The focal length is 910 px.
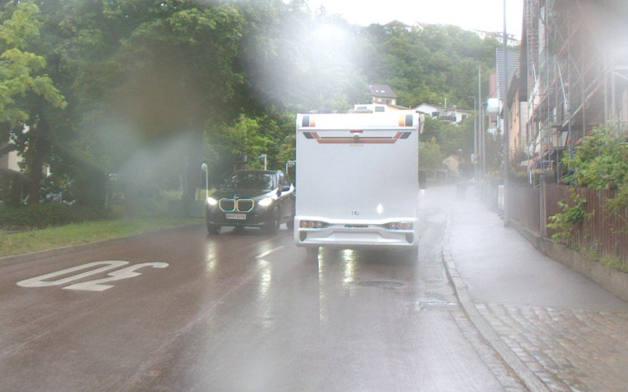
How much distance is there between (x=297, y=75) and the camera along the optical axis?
33233 millimetres

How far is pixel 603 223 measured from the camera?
12761 mm

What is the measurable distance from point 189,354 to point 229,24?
15.9 metres

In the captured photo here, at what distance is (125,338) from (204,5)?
15.7 meters

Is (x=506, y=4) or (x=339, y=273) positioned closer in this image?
(x=339, y=273)

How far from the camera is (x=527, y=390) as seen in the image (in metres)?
6.80

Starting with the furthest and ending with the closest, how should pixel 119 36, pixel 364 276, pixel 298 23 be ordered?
pixel 298 23
pixel 119 36
pixel 364 276

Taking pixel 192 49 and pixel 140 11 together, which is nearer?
pixel 192 49

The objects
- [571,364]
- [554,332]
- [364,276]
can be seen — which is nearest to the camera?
[571,364]

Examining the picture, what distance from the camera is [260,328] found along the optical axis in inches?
367

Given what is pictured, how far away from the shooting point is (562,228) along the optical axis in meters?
15.8

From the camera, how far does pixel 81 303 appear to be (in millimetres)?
10802

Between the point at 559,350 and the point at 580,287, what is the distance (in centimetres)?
401

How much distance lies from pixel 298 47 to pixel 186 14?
9385 millimetres

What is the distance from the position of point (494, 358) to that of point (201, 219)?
2006 centimetres

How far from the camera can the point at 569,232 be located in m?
14.8

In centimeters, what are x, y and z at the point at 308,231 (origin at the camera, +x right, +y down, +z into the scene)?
(-10, 60, 1598)

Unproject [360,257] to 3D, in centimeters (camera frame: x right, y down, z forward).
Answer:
(81, 103, 1586)

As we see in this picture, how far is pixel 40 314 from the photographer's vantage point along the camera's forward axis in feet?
32.4

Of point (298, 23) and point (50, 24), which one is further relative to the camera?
point (298, 23)

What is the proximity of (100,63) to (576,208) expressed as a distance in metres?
14.2

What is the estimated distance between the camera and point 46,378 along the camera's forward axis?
665cm

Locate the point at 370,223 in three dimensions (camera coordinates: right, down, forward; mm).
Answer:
(979, 446, 15867)
